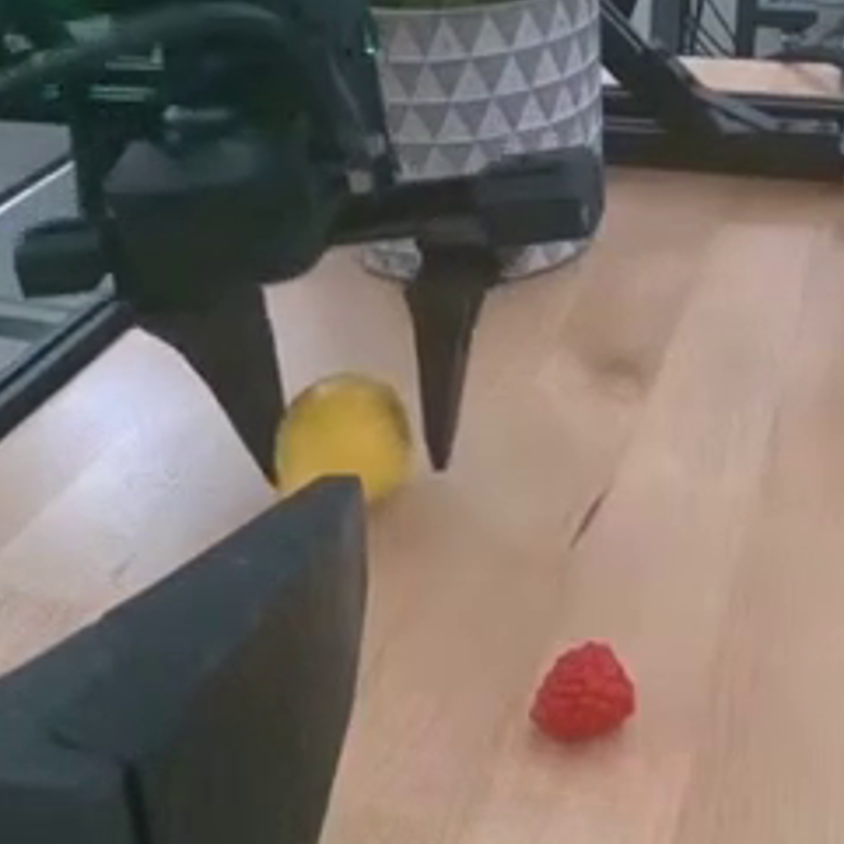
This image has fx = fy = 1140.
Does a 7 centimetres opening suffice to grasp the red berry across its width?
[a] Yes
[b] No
a
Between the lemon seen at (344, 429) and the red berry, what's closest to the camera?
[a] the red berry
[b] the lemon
a
